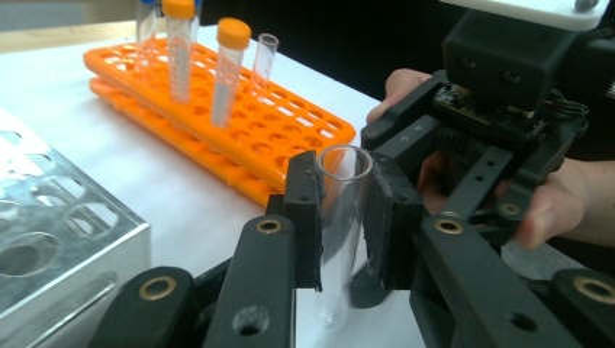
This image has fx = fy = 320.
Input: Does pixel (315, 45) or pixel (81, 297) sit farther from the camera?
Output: The farther one is pixel (315, 45).
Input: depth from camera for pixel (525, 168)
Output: Pixel (525, 168) sits about 12.2 centimetres away.
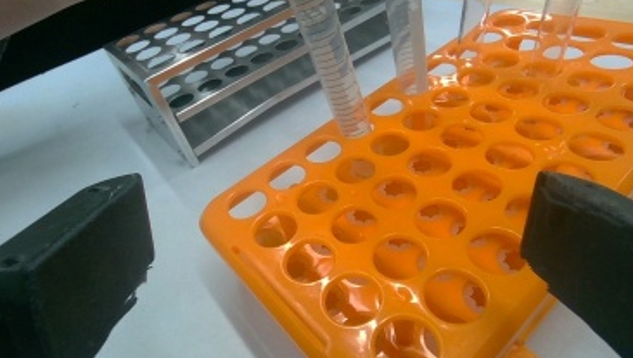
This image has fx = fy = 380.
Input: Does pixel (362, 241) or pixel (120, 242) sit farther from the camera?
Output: The farther one is pixel (362, 241).
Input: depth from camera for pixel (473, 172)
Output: Pixel (473, 172) sits about 15.3 centimetres away.
